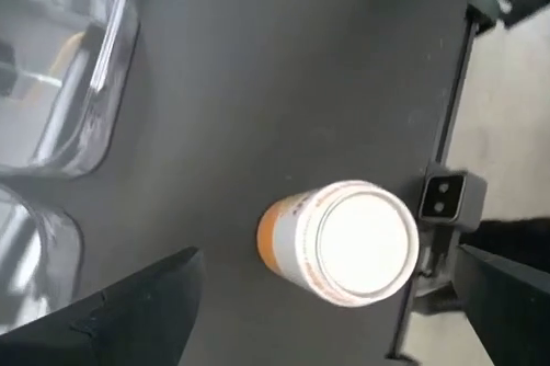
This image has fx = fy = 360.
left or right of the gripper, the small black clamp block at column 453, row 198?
With the gripper as reference, the small black clamp block at column 453, row 198 sits to the right.

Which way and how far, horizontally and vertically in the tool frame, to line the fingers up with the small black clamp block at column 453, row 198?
Aligning the claw with the small black clamp block at column 453, row 198 in the gripper's own frame takes 11.7 centimeters to the right and 4.0 centimeters down.

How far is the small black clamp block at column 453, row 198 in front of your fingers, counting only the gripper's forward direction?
Moving straight along its axis, the tool tip reaches the level of the small black clamp block at column 453, row 198 after 17.2 centimeters.

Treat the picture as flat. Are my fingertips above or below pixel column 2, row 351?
In the picture, the fingertips are above pixel column 2, row 351.

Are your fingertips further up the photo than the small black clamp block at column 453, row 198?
No.

